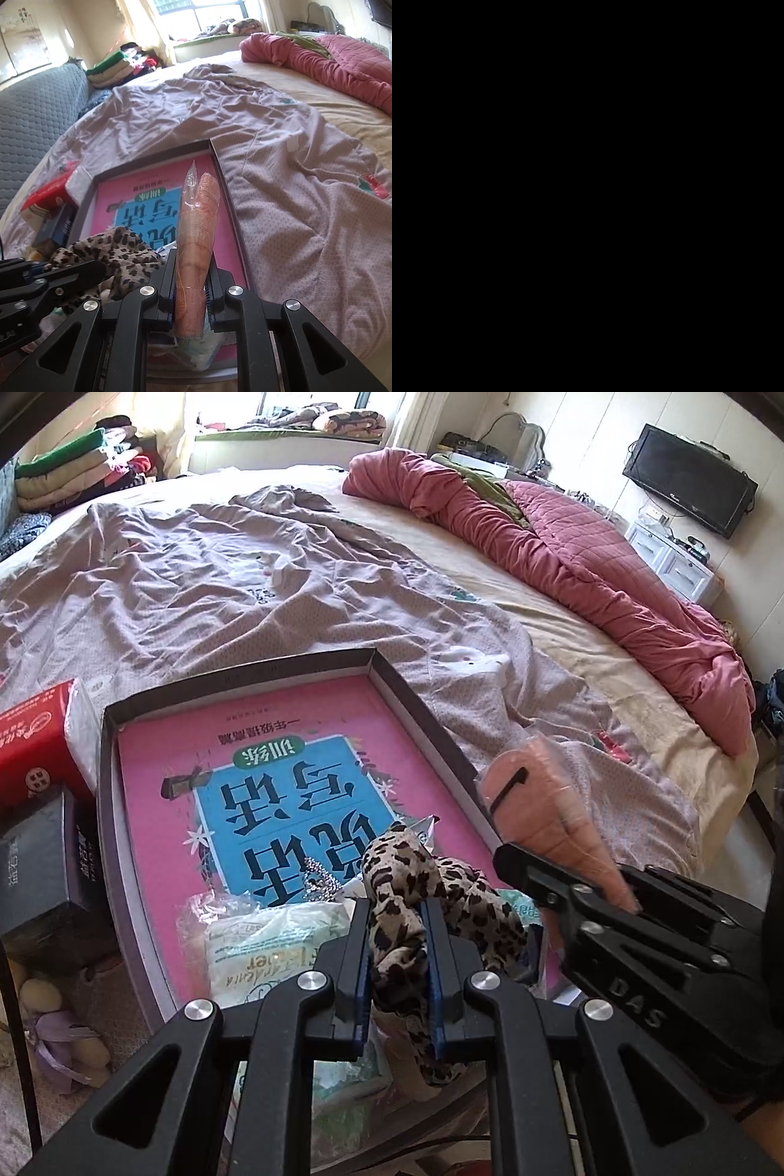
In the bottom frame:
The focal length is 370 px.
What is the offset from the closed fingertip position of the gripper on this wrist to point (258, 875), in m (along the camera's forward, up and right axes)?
(0.066, -0.005, -0.078)

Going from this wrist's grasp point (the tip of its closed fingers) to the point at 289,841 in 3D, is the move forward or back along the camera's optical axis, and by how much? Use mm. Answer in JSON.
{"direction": "forward", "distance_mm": 83}

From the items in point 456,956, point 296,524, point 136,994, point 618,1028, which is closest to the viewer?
point 618,1028

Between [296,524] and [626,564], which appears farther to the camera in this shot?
[626,564]

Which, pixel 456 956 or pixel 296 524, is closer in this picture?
pixel 456 956

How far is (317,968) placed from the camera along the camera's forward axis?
0.08 meters

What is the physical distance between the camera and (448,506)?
739mm

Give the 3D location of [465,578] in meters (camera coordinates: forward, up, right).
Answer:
(0.577, 0.368, 0.126)

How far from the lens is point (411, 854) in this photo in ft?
0.41

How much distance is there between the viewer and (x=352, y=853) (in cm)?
21.6

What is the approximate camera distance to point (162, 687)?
0.22 metres

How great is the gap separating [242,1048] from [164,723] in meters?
0.24

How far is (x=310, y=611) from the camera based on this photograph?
346mm

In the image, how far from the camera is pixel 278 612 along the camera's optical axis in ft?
1.05

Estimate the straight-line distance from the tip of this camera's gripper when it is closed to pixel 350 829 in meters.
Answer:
0.10

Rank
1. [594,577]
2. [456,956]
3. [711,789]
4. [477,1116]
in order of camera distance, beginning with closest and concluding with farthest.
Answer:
[456,956] → [477,1116] → [711,789] → [594,577]

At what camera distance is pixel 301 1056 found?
0.05 m

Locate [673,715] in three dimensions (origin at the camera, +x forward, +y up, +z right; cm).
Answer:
(48.2, 12.6, 46.8)

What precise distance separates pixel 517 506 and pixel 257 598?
89.1 cm

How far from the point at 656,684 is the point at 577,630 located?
178mm

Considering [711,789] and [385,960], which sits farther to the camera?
[711,789]

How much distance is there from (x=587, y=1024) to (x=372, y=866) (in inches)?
3.15

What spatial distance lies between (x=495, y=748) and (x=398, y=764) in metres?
0.08

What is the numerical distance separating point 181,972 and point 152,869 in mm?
62

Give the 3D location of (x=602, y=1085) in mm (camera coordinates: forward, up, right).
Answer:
(40, -51, 36)

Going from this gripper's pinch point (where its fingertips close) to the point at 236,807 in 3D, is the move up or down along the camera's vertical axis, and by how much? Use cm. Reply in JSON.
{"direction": "up", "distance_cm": 3.2}

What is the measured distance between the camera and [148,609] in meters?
0.34
